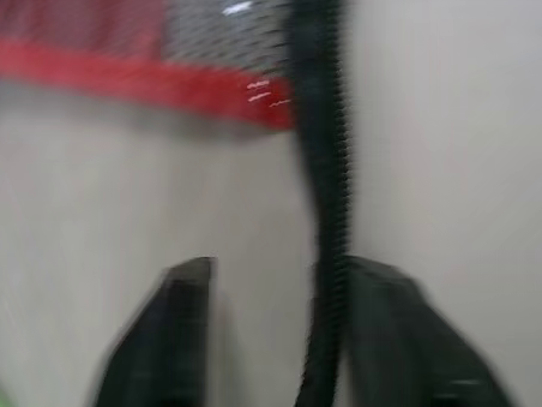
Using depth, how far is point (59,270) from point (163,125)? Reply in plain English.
Approximately 68 millimeters.
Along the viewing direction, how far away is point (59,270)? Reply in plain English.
It's about 157 millimeters away.
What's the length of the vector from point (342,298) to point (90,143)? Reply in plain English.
My estimate is 94 millimeters.
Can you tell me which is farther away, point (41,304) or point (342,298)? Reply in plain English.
The more distant is point (41,304).
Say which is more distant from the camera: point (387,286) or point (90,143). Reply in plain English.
Point (90,143) is the more distant one.
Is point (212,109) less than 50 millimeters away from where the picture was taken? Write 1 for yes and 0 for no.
0
